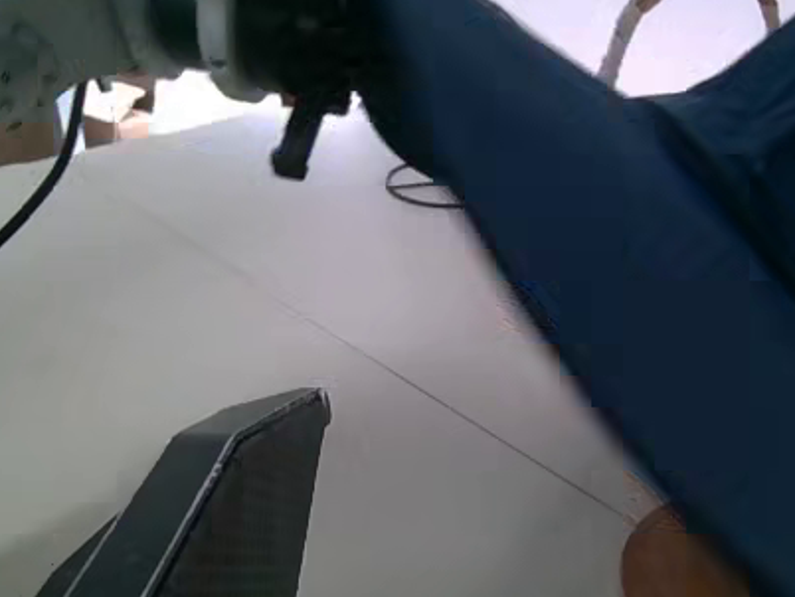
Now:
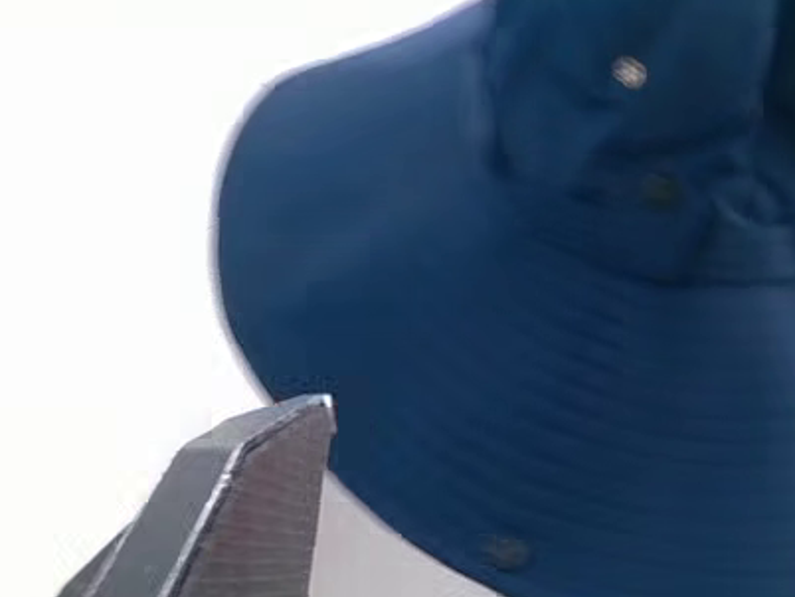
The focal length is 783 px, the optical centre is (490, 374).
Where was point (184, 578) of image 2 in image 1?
on the gripper
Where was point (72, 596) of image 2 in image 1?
on the gripper
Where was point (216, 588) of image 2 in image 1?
on the gripper
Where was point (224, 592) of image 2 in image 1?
on the gripper
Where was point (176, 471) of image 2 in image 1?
on the gripper
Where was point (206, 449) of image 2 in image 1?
on the gripper
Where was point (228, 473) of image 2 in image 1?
on the gripper
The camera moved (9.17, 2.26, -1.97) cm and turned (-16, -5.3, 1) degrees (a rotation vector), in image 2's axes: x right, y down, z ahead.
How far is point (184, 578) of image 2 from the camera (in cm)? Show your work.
Match in image 1: it moves with the camera, so can't triangulate
Depth ≈ 6.1 cm
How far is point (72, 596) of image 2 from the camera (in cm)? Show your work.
Match in image 1: it moves with the camera, so can't triangulate
Depth ≈ 6.1 cm
